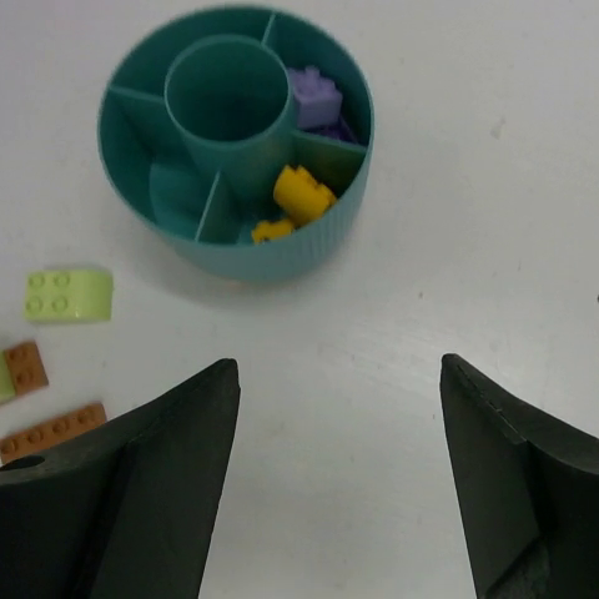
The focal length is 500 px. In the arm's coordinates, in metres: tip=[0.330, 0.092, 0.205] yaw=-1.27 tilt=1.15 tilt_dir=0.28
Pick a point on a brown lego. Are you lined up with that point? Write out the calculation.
Brown lego: pixel (50, 433)
Going straight down, the gripper lands at: (337, 408)
Error right in the picture ≈ -0.181 m
Error up in the picture ≈ -0.016 m
Picture right, in the arm's axes = (cos(yaw), sin(yaw)) = (cos(-1.27), sin(-1.27)) = (0.296, -0.955)
Picture up, in the arm's axes = (-sin(yaw), cos(yaw)) = (0.955, 0.296)
Move = error right × picture right + error up × picture up = -0.181 × (0.296, -0.955) + (-0.016) × (0.955, 0.296) = (-0.069, 0.168) m
Target = tip + move = (0.330, 0.092) + (-0.069, 0.168) = (0.261, 0.260) m
Length of the move = √((-0.069)² + 0.168²) = 0.182 m
Lined up (within 0.02 m)? 0.182 ≥ 0.02, so no
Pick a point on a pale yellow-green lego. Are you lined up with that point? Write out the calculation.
Pale yellow-green lego: pixel (61, 296)
Going straight down, the gripper lands at: (337, 408)
Error right in the picture ≈ -0.179 m
Error up in the picture ≈ 0.070 m
Picture right, in the arm's axes = (cos(yaw), sin(yaw)) = (cos(-1.27), sin(-1.27)) = (0.296, -0.955)
Picture up, in the arm's axes = (-sin(yaw), cos(yaw)) = (0.955, 0.296)
Move = error right × picture right + error up × picture up = -0.179 × (0.296, -0.955) + 0.070 × (0.955, 0.296) = (0.014, 0.192) m
Target = tip + move = (0.330, 0.092) + (0.014, 0.192) = (0.344, 0.284) m
Length of the move = √(0.014² + 0.192²) = 0.193 m
Lined up (within 0.02 m)? 0.193 ≥ 0.02, so no
